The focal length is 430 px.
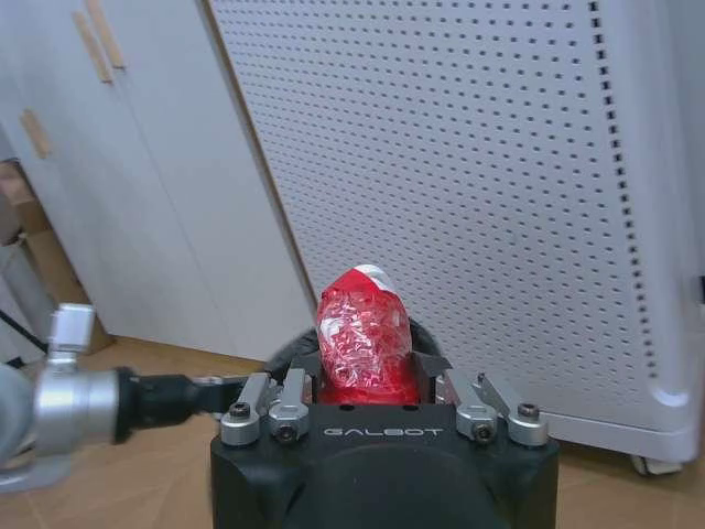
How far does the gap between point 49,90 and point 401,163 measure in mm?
1095

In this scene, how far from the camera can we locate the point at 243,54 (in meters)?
0.689

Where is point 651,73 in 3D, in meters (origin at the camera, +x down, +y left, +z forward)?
(-0.182, -0.285, 0.398)

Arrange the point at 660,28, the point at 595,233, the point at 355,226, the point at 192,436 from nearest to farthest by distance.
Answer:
the point at 660,28
the point at 595,233
the point at 355,226
the point at 192,436

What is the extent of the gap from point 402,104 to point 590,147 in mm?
229

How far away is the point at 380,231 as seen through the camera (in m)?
0.664

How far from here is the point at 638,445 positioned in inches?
21.10

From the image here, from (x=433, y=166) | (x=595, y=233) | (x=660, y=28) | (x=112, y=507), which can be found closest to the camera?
(x=660, y=28)

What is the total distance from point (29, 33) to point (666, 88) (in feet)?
4.494

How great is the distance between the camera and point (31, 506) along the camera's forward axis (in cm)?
95.7

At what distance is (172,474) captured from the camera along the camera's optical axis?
0.891 metres

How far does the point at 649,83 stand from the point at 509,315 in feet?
1.006

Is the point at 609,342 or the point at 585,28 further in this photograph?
the point at 609,342

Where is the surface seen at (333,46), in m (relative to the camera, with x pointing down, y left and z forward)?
(-0.300, 0.018, 0.582)

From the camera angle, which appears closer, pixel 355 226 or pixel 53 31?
pixel 355 226

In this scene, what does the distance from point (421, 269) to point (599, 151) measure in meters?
0.283

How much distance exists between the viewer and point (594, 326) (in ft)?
1.686

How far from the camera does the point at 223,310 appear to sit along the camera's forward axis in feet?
3.609

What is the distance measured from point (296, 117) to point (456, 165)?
277 mm

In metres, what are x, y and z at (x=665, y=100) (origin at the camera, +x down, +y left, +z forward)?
(-0.164, -0.315, 0.420)

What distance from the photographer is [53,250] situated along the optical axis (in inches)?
63.42

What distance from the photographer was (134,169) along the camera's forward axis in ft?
3.461

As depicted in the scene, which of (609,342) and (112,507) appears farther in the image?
(112,507)
